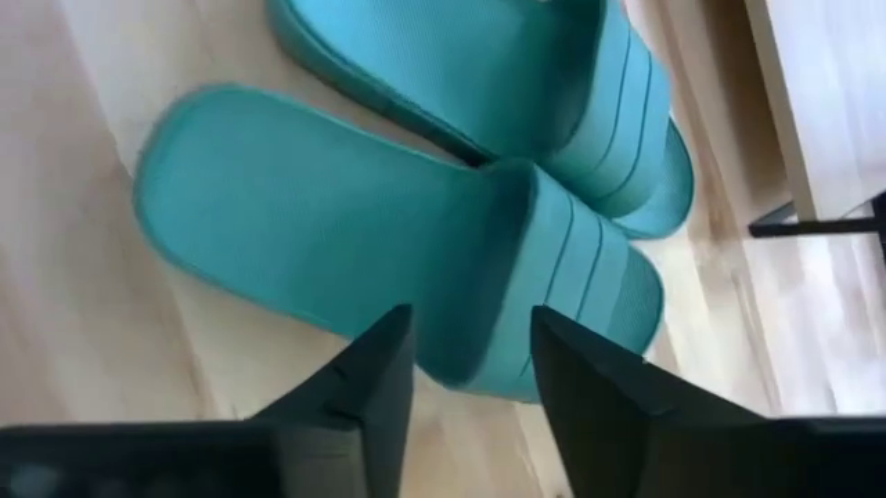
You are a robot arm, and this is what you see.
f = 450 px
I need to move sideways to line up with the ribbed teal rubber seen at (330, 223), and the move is 2 in left.
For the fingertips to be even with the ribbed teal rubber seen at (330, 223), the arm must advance 3 in.
